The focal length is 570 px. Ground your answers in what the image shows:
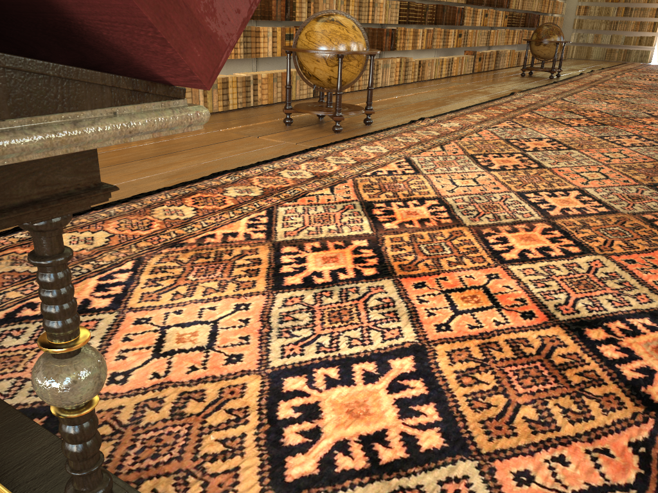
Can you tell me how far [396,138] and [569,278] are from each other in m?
4.02

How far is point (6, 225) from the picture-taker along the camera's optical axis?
1001 millimetres

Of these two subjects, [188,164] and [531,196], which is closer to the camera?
[531,196]

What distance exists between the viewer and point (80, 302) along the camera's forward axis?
2781 mm

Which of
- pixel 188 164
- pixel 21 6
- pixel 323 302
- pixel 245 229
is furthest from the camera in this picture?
pixel 188 164

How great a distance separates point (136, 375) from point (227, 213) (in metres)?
1.99

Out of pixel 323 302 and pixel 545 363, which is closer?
pixel 545 363

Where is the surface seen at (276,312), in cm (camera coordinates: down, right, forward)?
(26, -25, 277)

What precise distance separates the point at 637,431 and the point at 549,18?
80.8 ft

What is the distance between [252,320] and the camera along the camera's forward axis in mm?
2689

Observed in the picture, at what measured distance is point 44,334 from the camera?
125 cm

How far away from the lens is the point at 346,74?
282 inches

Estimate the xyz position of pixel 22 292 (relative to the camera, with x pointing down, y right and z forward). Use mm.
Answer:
(173, -1538, 2856)

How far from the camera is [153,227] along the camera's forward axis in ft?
12.4

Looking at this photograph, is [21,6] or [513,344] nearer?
[21,6]

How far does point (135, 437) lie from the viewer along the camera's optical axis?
1923 mm

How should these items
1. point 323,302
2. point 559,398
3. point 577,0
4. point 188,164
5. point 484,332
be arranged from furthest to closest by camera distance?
point 577,0, point 188,164, point 323,302, point 484,332, point 559,398

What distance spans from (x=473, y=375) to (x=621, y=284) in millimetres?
1425

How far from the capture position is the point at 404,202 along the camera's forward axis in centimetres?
452

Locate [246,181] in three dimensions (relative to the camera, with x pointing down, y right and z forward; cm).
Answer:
(-66, -71, 488)

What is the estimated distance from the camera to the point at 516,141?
7.04 metres

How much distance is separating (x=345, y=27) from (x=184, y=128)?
644cm

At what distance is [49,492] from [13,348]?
3.70 feet
